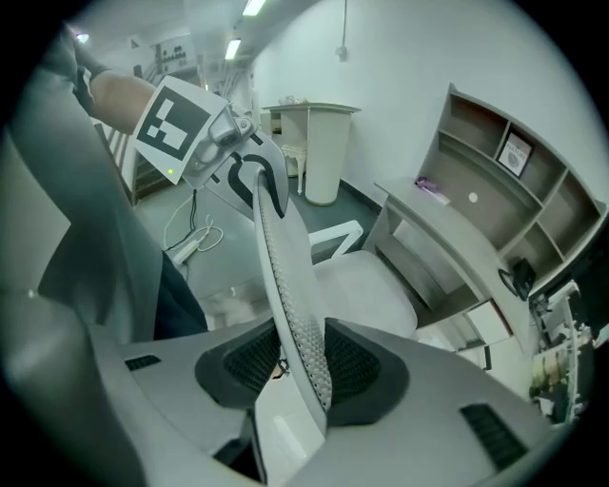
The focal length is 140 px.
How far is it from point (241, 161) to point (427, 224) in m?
0.64

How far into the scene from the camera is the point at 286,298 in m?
0.10

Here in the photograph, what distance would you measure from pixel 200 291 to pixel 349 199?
1.35 meters

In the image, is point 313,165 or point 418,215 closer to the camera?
point 418,215

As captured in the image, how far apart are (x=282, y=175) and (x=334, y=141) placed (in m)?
0.95

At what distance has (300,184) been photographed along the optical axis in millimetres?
1243

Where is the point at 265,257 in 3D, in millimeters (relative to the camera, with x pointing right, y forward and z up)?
(-33, 120, -9)

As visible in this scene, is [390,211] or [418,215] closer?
[418,215]

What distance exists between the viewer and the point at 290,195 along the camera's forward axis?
127.9 centimetres

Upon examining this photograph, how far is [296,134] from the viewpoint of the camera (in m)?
1.19

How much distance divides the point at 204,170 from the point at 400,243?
1100 mm

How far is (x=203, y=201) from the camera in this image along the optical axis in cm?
116.9

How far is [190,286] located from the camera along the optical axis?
26.37 inches

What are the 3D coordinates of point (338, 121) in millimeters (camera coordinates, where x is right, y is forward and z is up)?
(216, 722, 800)

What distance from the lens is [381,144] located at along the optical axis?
0.87 meters

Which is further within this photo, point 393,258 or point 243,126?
point 393,258

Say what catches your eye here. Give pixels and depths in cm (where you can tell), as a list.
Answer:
- desk (447, 239)
- backrest (286, 277): 11.4 cm
- seat (357, 286)

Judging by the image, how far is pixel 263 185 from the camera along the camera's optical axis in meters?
0.17
